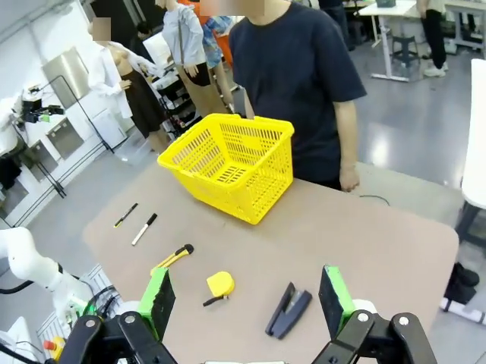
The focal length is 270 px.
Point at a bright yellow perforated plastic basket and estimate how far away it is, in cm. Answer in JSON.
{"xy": [228, 163], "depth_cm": 96.7}
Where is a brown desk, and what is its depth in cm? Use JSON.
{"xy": [364, 243], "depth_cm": 58.2}
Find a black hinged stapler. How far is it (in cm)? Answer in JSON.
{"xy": [288, 309], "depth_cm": 51.2}
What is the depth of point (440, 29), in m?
2.26
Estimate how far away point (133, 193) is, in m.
1.08
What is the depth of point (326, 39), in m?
0.65
